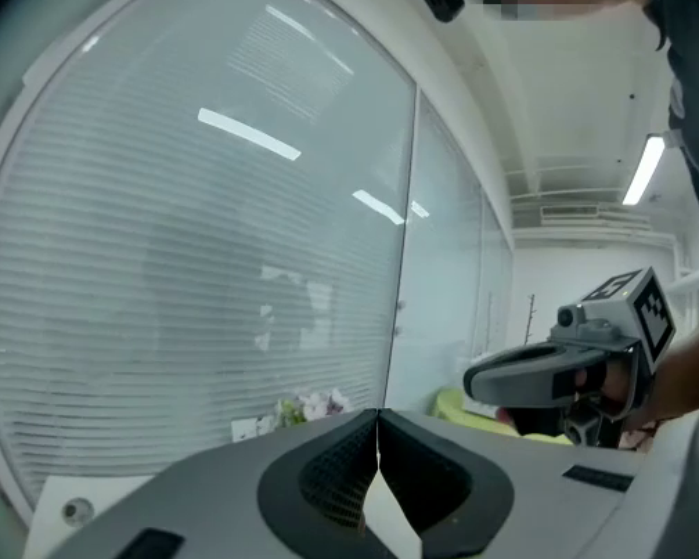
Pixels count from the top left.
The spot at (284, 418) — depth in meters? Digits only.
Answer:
0.373
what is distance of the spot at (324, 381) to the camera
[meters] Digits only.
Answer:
0.536
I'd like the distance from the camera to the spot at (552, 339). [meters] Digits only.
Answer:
0.140
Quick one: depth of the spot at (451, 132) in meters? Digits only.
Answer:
1.127
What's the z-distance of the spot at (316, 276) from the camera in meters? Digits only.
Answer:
0.533
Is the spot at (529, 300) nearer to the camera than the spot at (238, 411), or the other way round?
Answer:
spot at (238, 411)
